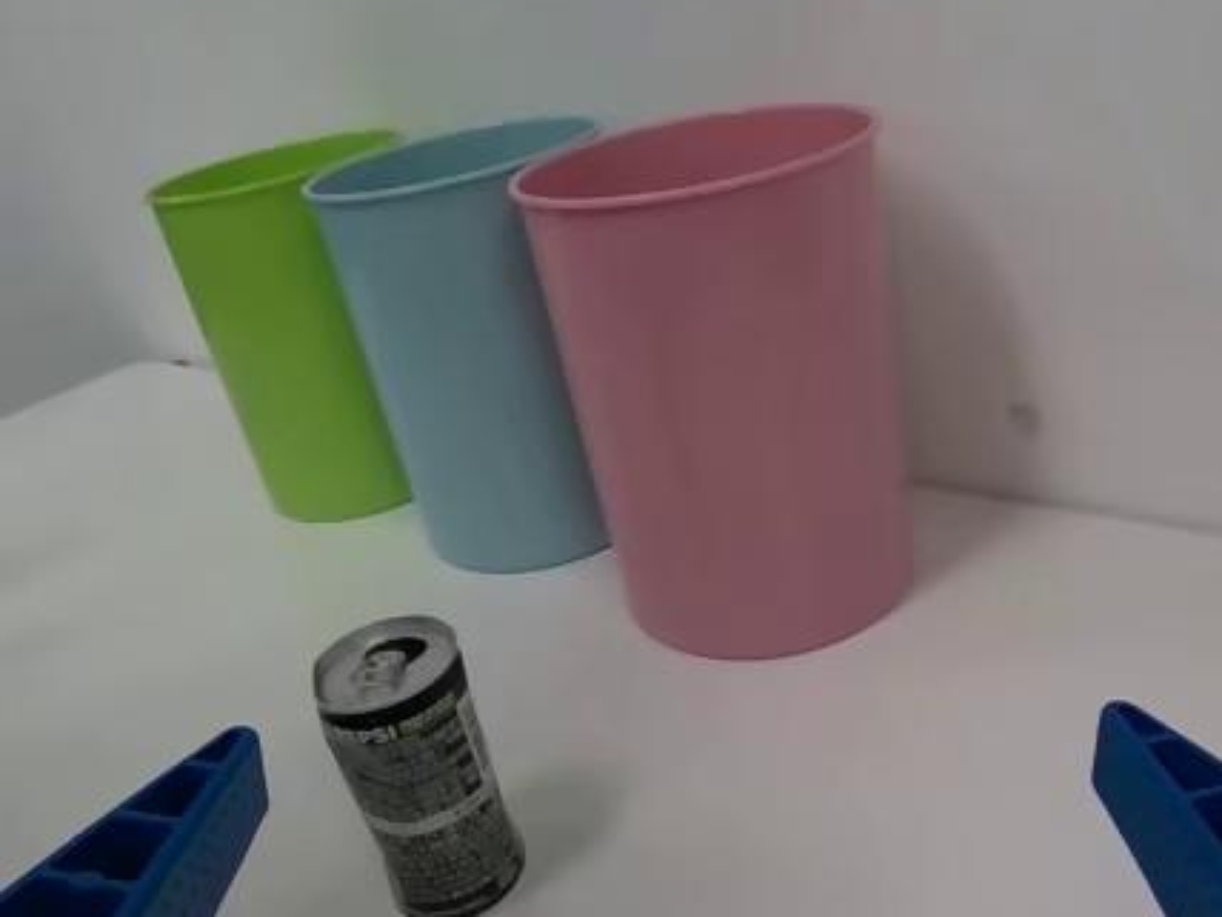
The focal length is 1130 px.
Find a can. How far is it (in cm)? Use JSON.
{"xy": [423, 769], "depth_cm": 38.0}
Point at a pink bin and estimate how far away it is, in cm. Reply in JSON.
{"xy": [743, 381], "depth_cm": 46.2}
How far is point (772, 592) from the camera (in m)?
0.51
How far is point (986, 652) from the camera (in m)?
0.50
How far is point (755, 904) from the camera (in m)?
0.39
